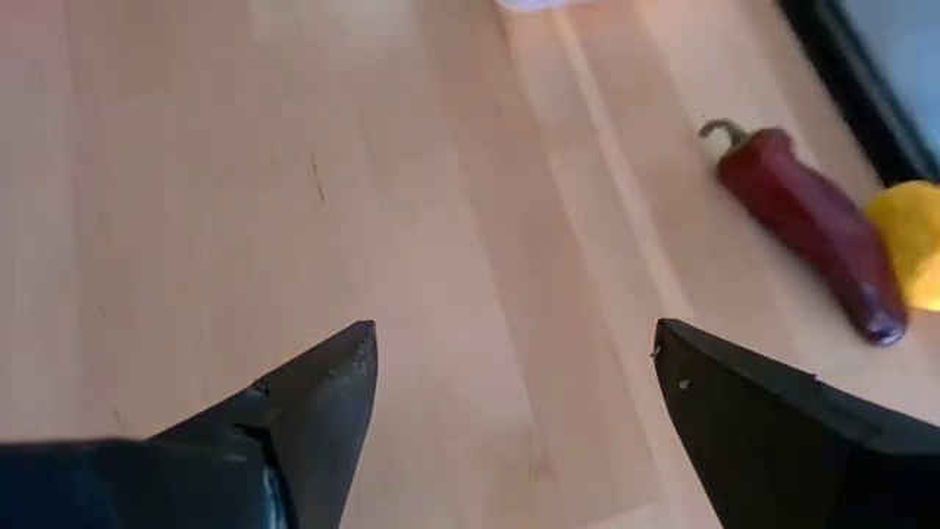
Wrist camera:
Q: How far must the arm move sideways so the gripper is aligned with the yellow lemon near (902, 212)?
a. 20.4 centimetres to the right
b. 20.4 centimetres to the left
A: a. 20.4 centimetres to the right
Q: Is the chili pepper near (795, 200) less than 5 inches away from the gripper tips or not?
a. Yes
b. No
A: b. No
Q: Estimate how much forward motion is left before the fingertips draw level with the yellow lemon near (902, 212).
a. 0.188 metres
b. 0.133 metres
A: b. 0.133 metres
